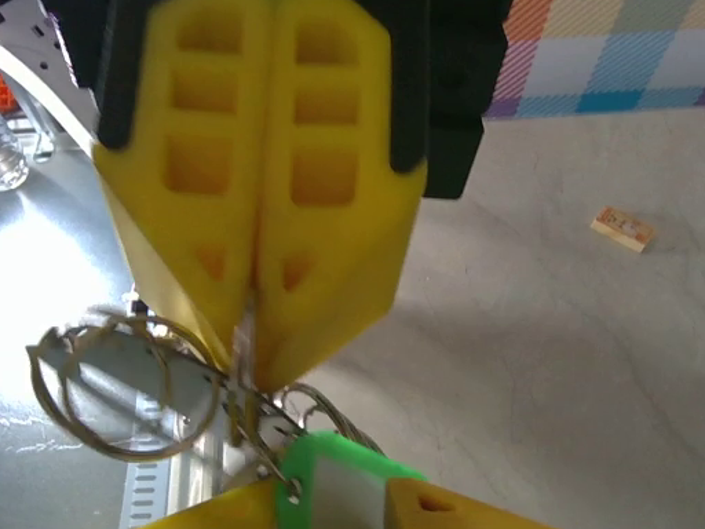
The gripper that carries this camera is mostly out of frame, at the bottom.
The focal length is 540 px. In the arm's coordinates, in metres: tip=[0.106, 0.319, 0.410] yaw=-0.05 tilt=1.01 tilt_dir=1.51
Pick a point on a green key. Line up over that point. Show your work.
Green key: pixel (331, 498)
Spot straight below the gripper: (335, 510)
Error right in the image ≈ 0.000 m
Error up in the image ≈ 0.001 m
Image right, in the arm's axes = (cos(yaw), sin(yaw)) = (cos(-0.05), sin(-0.05)) = (0.999, -0.050)
Image up, in the arm's axes = (-sin(yaw), cos(yaw)) = (0.050, 0.999)
Move = error right × image right + error up × image up = 0.000 × (0.999, -0.050) + 0.001 × (0.050, 0.999) = (0.000, 0.001) m
Goal = tip + move = (0.106, 0.319) + (0.000, 0.001) = (0.106, 0.320) m
Distance to move = √(0.000² + 0.001²) = 0.001 m
Already lined up (within 0.02 m)? 0.001 < 0.02, so yes
